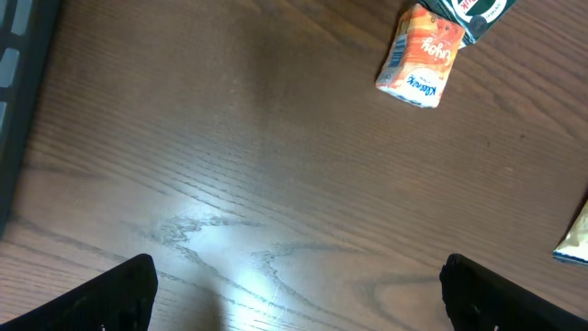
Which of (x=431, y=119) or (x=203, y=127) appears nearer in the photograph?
(x=203, y=127)

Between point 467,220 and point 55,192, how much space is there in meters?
0.395

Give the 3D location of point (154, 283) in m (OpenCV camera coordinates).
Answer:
(-0.045, 0.038, 0.096)

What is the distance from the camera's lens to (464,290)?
8.3 centimetres

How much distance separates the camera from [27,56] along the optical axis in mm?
213

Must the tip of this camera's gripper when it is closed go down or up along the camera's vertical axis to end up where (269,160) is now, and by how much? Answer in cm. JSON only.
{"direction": "up", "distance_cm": 3.9}

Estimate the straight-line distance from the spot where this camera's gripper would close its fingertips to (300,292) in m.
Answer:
0.224

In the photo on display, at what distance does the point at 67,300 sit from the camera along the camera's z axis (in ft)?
0.209

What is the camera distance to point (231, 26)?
0.255 m

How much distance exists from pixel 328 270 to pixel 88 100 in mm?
266

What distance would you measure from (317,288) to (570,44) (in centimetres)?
36.3

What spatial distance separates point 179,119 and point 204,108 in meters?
0.023

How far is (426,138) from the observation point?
0.296m

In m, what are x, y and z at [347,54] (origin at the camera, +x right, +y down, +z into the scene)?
(0.048, -0.102, 0.273)

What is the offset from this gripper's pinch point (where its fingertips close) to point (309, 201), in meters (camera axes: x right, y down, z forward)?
(0.014, 0.000, 0.192)

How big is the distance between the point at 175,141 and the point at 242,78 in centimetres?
8.0

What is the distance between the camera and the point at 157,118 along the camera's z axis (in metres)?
0.255

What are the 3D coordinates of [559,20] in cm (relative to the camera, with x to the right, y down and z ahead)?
(26.9, -14.9, 30.2)

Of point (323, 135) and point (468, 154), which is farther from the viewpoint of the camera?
point (468, 154)

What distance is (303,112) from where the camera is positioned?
0.274 metres

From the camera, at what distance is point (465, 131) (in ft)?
0.990

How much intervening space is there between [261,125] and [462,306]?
21.6 cm

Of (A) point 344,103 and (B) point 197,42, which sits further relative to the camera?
(A) point 344,103

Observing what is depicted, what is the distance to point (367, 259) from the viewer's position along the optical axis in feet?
1.002

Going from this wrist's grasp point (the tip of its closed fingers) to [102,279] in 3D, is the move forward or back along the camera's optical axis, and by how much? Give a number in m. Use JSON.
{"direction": "back", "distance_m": 0.022}

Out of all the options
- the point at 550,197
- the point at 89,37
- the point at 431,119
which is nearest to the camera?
the point at 89,37

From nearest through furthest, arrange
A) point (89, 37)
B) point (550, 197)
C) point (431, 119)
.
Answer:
point (89, 37) → point (431, 119) → point (550, 197)
